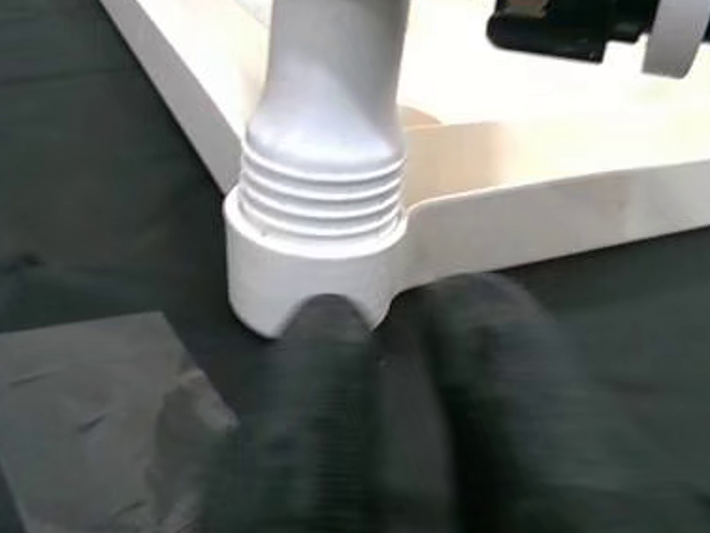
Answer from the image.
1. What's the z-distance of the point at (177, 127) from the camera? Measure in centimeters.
The depth is 35.2 centimeters.
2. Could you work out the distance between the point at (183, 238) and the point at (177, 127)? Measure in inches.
They're about 3.5 inches apart.
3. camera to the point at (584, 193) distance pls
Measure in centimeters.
The depth is 28.4 centimeters.
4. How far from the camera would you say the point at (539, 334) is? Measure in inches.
About 3.1 inches from the camera.
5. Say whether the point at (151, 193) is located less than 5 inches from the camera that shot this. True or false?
false
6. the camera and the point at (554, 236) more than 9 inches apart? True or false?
true
